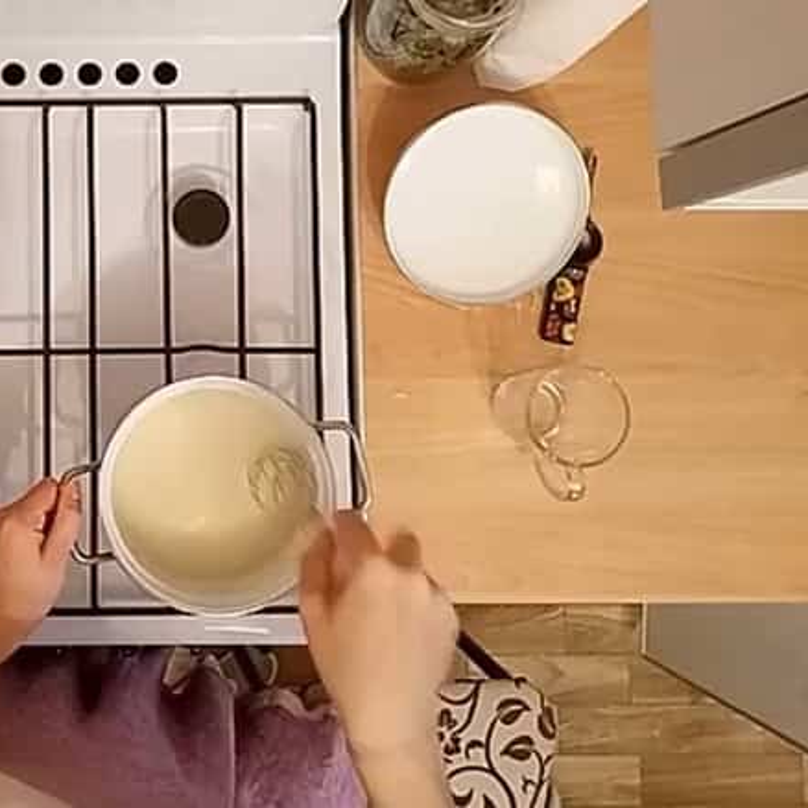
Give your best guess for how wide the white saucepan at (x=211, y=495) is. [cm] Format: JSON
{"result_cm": 19.3}
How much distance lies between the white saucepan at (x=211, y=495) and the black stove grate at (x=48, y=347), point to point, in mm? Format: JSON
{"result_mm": 247}
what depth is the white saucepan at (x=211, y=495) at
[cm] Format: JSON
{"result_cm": 188.5}
